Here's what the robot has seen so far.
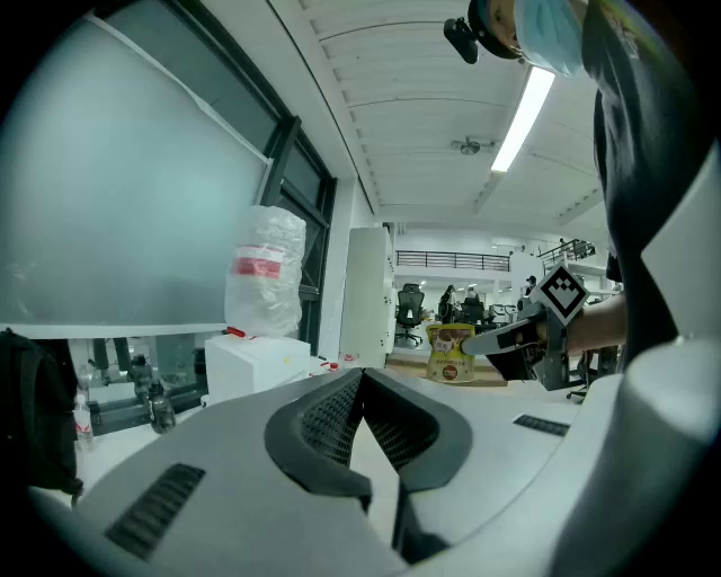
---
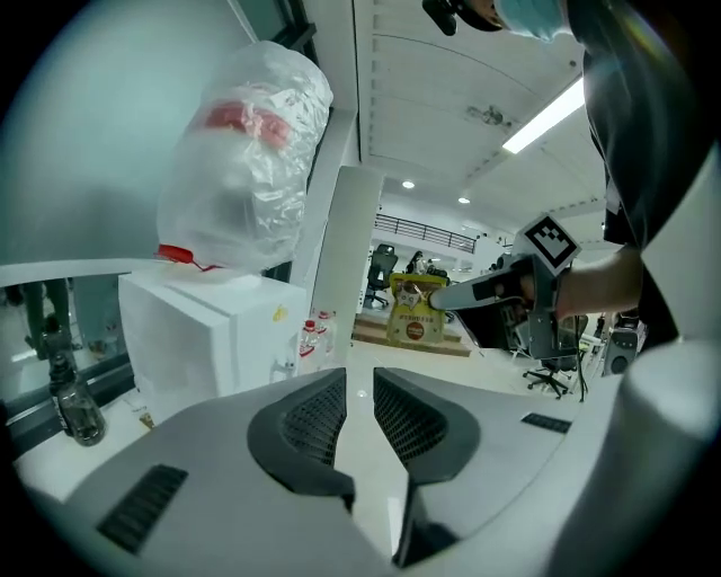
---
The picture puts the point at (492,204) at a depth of 10 feet.
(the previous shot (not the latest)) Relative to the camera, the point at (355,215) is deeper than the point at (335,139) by 2 feet.
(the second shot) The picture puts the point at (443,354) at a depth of 8 feet.
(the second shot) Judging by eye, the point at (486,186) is 8 feet from the camera.
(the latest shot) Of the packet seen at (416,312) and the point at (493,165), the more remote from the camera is the point at (493,165).
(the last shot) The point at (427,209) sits 17 feet from the camera.
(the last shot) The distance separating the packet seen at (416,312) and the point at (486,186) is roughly 13 feet.
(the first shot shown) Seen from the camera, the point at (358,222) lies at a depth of 8 feet.
